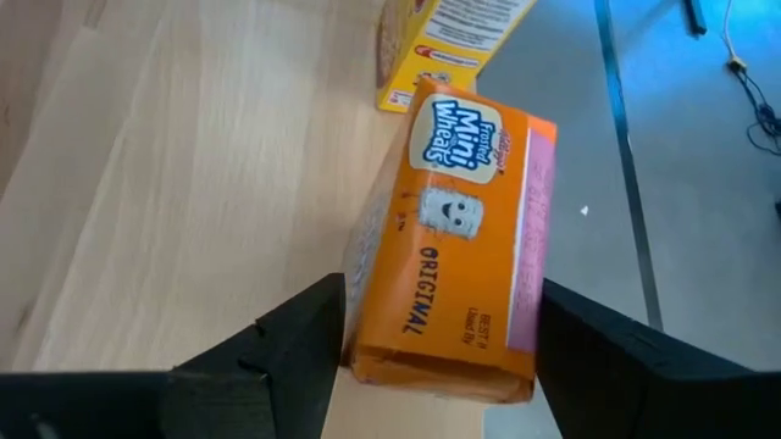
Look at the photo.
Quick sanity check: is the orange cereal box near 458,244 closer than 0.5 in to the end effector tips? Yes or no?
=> No.
